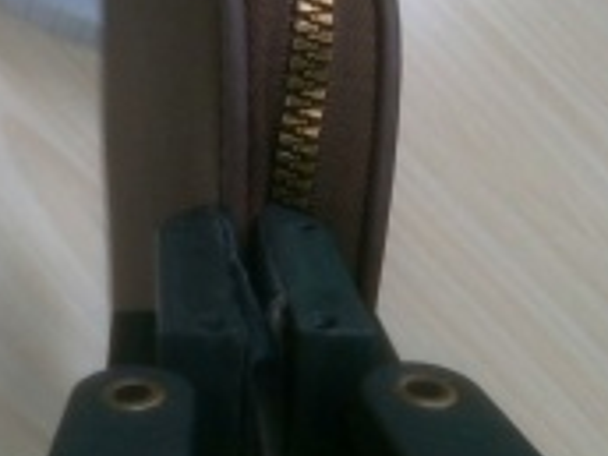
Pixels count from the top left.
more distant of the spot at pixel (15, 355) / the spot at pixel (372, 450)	spot at pixel (15, 355)
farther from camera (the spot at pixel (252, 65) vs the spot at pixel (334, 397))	spot at pixel (252, 65)
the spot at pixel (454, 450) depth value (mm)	66
